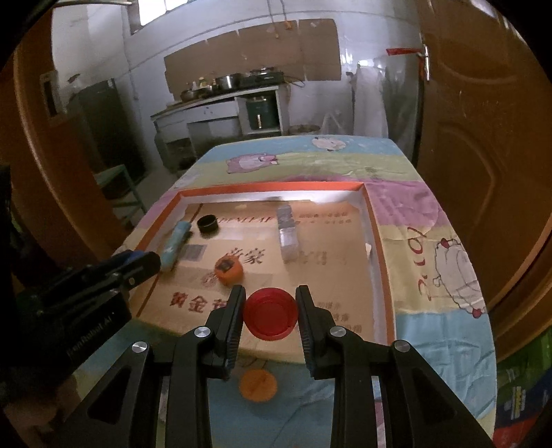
As seen in the photo, which lies farther from the camera: pixel column 246, row 398 or pixel column 375, row 283?

Pixel column 375, row 283.

As seen in the photo, which lies farther from the camera: pixel column 286, row 133 or pixel column 224, row 96?

Pixel column 286, row 133.

As seen in the photo, which lies farther from the camera: pixel column 248, row 135 or pixel column 370, row 334?

Pixel column 248, row 135.

What's the range from the camera to pixel column 296, row 364?

Approximately 153 mm.

Please determine how far apart pixel column 375, row 283 and pixel column 296, row 364 are.

Approximately 109 mm.

